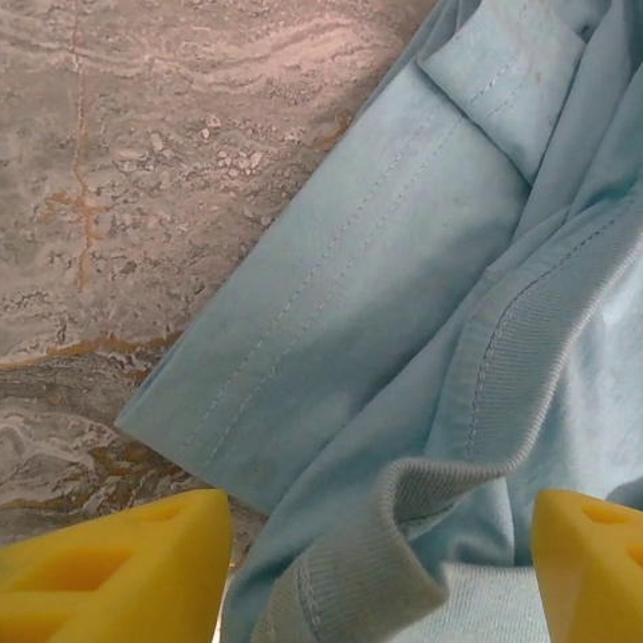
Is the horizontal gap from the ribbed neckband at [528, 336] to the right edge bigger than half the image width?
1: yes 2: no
2
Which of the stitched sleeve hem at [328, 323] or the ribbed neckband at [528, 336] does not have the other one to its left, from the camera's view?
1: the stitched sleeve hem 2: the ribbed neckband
1
